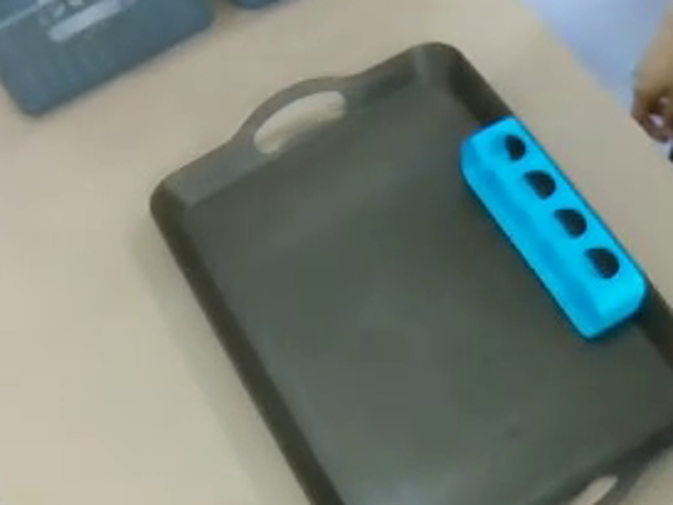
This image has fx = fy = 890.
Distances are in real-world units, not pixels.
The estimated distance from the point at <77, 242> to the point at <346, 126> is 24.4 centimeters.
The camera depth at the point at <195, 262> is 69.6 centimeters.
The distance between the lens and the point at <107, 205> is 74.7 centimeters.
